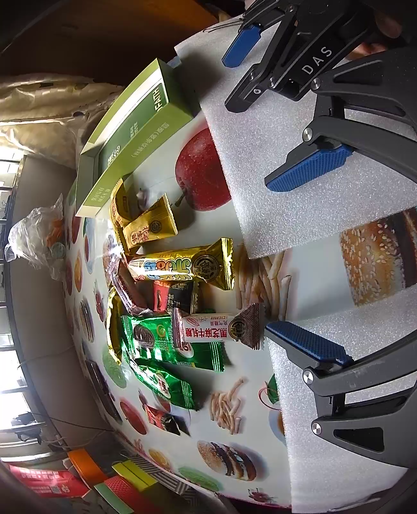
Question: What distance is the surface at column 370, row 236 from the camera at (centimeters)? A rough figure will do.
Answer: 9 centimeters.

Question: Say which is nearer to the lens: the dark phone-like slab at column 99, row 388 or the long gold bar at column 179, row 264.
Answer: The long gold bar.

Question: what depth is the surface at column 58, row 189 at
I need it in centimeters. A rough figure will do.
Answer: 55 centimeters.

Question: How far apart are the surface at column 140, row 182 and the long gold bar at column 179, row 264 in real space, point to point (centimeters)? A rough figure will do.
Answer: 13 centimeters.

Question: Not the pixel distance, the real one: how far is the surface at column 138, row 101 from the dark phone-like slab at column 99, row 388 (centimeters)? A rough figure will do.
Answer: 59 centimeters.

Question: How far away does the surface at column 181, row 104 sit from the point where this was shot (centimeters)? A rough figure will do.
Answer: 15 centimeters.

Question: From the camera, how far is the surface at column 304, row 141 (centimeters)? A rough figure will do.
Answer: 7 centimeters.

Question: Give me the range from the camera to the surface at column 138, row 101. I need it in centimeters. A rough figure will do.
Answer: 23 centimeters.

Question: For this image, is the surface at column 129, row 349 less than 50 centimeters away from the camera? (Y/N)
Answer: Y.

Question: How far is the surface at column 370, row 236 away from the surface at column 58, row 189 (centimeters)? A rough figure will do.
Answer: 88 centimeters.

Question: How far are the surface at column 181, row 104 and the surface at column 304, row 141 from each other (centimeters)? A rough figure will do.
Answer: 15 centimeters.

